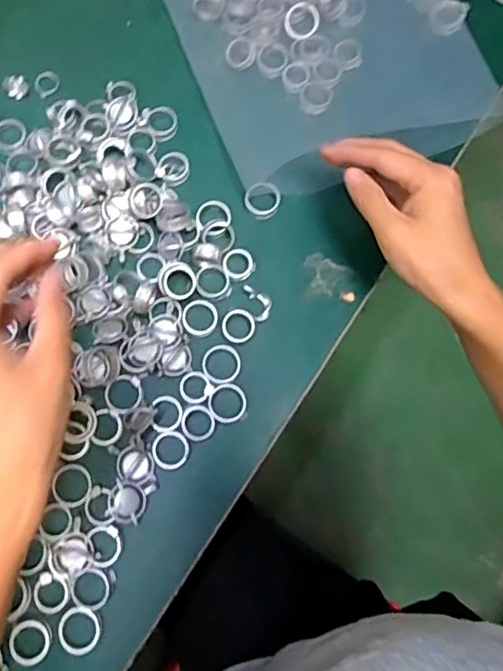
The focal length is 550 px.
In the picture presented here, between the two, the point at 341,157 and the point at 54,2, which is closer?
the point at 341,157

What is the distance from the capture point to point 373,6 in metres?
0.48

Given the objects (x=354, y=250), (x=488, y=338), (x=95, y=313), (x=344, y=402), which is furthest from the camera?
(x=344, y=402)

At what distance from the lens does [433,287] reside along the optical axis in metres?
0.35

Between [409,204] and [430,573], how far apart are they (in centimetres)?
89.5

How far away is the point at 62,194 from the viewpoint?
1.363ft

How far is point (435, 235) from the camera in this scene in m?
0.35

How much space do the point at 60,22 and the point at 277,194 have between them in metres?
0.26

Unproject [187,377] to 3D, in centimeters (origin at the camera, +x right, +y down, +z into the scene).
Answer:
(-4.8, 3.0, 39.9)

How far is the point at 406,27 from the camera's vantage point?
474 mm

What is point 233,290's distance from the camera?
1.379ft

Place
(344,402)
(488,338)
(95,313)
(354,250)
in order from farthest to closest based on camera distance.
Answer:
(344,402) > (354,250) > (95,313) > (488,338)

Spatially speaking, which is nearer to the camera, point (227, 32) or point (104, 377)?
point (104, 377)

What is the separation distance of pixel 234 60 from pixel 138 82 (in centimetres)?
8.4

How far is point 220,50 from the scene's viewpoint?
0.46 metres

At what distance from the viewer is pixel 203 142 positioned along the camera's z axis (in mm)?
448

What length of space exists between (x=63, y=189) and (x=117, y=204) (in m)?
0.04

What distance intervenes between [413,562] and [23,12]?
3.454 feet

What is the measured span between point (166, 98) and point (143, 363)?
0.23 metres

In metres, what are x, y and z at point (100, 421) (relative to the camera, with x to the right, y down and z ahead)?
(-0.109, 0.061, 0.388)

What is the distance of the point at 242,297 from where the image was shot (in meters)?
0.42

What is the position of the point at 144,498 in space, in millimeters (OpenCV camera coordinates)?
(-75, 112, 381)

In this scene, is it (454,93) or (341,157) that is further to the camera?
(454,93)
